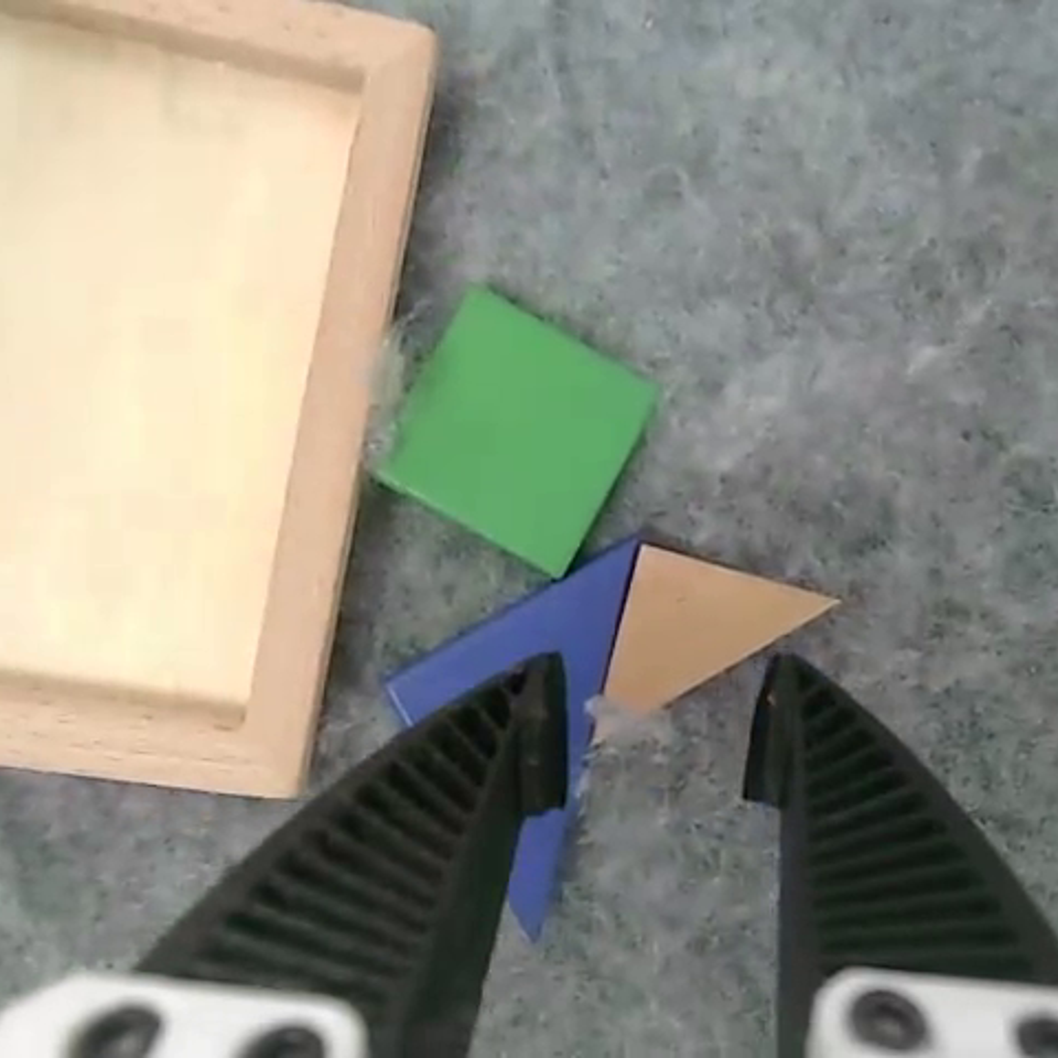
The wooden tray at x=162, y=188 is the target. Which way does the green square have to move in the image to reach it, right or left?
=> left
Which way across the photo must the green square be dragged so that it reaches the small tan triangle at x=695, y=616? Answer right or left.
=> right
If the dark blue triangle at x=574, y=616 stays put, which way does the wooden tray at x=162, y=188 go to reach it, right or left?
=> right
